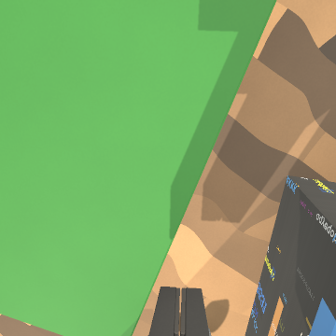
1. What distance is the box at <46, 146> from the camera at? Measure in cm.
Around 11.3 centimetres.
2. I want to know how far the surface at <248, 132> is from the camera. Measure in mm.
Estimated at 136 millimetres.
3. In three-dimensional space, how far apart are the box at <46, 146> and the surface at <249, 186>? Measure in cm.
~8.9 centimetres
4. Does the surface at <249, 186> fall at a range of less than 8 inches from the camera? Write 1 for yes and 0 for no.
1
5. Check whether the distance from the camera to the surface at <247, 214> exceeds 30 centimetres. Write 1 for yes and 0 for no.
0
